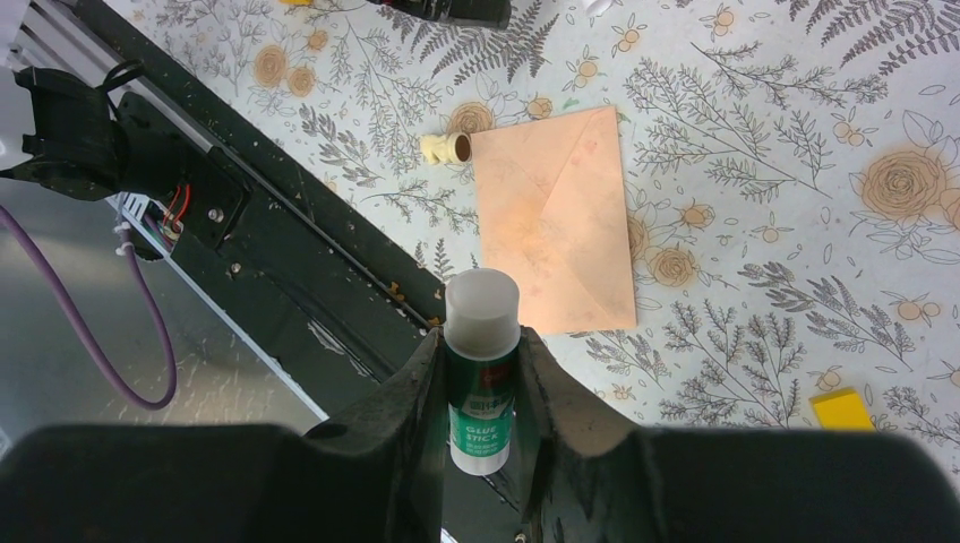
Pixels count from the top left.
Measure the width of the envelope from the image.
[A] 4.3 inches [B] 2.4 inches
[A]
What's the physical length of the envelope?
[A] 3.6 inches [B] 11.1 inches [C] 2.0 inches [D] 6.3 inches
[D]
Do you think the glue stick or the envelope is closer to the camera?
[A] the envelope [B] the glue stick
[B]
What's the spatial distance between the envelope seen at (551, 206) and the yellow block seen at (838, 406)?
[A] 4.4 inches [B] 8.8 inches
[B]
